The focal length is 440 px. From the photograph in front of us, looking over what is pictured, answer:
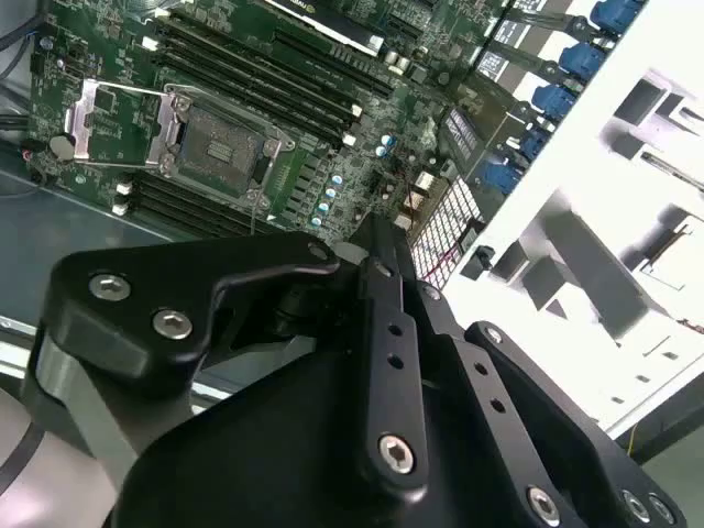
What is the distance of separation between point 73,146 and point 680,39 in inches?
18.01

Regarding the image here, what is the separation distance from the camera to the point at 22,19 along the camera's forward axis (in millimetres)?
309

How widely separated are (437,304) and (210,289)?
6.4cm

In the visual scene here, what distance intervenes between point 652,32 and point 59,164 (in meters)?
0.400

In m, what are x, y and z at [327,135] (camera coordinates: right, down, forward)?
(-0.018, -0.095, 0.330)

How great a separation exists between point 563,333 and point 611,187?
0.539ft

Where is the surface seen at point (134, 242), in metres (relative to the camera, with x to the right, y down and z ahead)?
(-0.178, -0.016, 0.357)

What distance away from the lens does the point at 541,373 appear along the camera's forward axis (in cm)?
10.6

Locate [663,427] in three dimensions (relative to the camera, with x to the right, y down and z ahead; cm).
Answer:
(127.8, 67.5, 175.5)

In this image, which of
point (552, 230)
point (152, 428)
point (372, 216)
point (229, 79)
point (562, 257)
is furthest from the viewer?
point (552, 230)

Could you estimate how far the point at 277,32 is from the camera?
0.971ft

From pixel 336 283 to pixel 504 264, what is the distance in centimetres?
29.7

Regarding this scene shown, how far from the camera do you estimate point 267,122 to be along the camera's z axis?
328 mm

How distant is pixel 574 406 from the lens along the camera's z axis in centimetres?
9.9

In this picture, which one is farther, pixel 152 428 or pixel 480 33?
pixel 480 33

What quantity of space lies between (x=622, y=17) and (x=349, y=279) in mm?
164

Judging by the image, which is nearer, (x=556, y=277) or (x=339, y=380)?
(x=339, y=380)

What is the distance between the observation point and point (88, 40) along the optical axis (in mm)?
303

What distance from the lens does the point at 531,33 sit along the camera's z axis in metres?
0.294

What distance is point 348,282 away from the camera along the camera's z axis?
0.117m

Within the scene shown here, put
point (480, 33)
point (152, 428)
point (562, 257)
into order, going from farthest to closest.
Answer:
1. point (562, 257)
2. point (480, 33)
3. point (152, 428)

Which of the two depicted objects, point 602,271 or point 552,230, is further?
point 552,230

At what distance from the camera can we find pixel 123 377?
6.6 centimetres
